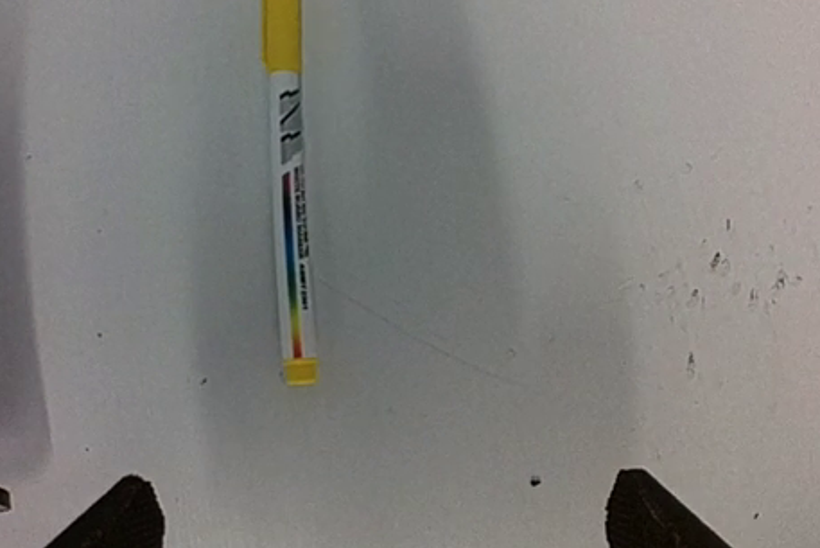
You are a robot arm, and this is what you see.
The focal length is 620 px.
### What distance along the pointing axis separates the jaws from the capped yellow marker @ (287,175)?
4.6in

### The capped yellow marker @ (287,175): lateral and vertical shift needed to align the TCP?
left: 1.3in, then up: 0.3in

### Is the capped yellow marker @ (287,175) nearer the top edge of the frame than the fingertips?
yes

